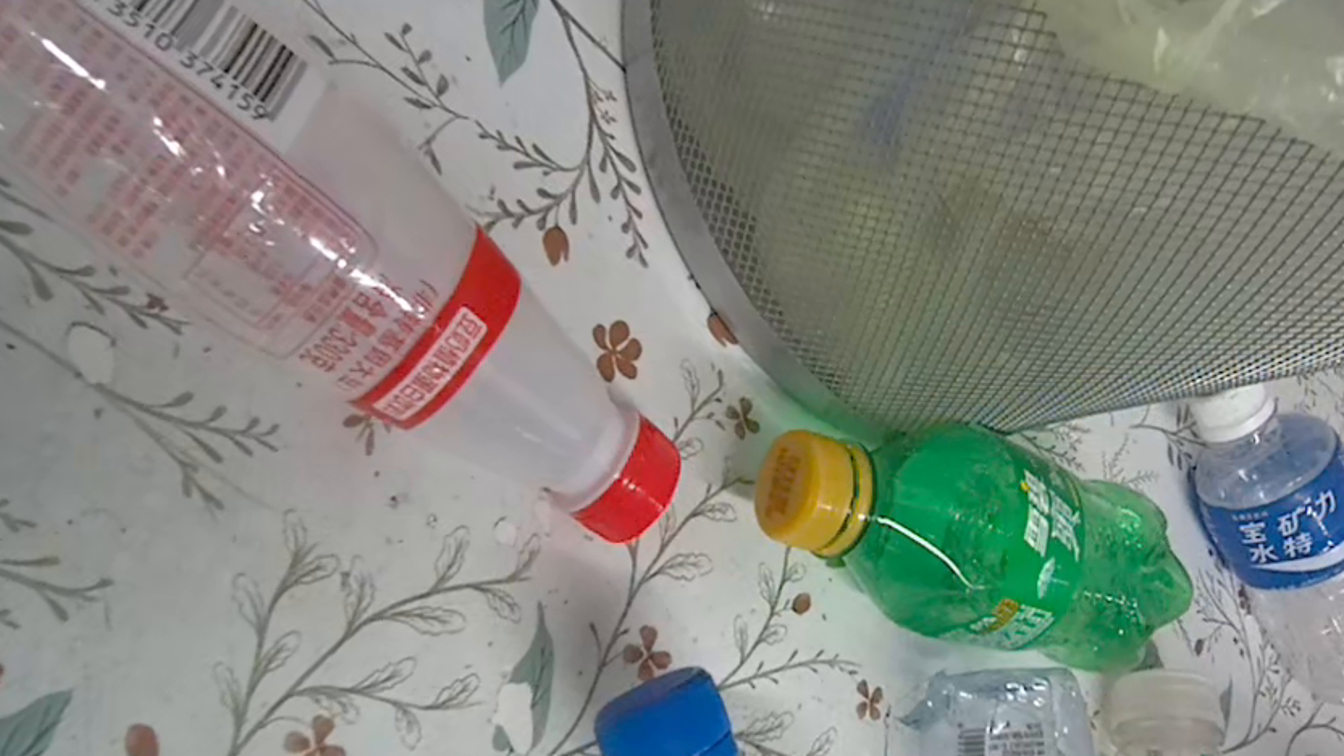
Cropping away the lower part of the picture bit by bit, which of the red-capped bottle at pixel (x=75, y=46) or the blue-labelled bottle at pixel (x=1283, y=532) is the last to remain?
The red-capped bottle.
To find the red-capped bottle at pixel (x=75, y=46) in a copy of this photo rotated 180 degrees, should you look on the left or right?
Right.
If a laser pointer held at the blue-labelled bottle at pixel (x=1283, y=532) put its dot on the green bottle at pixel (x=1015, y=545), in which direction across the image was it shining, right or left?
Left.
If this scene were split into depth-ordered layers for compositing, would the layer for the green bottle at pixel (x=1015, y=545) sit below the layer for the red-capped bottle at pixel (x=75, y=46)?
Yes.
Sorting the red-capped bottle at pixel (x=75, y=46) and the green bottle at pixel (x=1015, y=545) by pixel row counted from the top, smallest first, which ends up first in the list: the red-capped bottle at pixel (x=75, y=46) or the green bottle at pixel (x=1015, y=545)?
The red-capped bottle.
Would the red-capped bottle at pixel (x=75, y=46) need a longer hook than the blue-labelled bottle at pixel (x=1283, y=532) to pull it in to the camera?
No.
